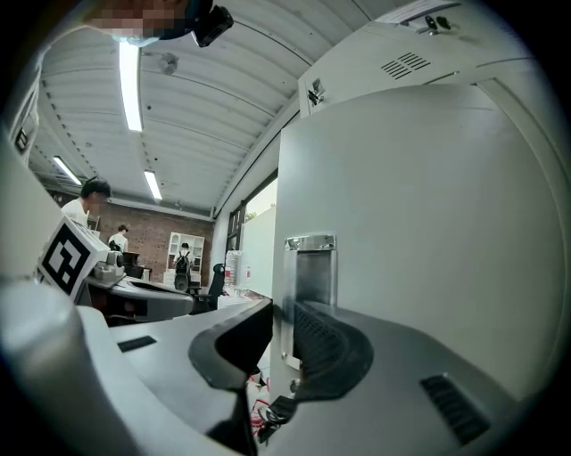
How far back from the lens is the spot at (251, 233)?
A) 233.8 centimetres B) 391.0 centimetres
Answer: A
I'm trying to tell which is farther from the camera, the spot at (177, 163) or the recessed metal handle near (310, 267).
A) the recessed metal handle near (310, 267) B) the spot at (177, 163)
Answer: B
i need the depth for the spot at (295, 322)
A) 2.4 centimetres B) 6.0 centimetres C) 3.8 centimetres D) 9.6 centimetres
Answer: D
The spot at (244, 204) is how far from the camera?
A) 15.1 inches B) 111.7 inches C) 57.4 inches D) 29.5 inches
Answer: B
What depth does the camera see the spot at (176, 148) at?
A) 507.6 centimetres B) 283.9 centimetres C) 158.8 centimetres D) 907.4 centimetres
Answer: C
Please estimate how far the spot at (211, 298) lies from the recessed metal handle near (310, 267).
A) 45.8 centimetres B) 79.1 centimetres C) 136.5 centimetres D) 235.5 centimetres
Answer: D
